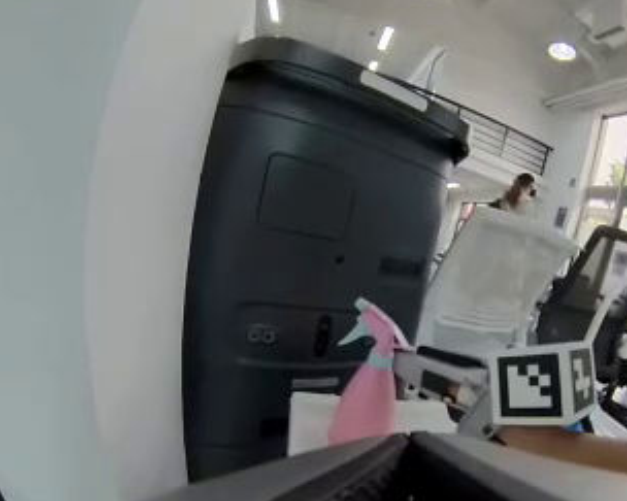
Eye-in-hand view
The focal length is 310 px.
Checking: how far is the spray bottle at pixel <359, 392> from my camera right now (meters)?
0.363 meters
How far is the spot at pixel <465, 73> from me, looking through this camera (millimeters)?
4960 millimeters
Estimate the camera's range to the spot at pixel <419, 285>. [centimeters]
65.4 centimeters
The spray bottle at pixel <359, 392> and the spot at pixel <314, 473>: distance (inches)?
12.5 inches
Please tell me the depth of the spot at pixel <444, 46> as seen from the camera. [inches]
191.1 inches
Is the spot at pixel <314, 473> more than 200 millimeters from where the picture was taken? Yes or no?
no
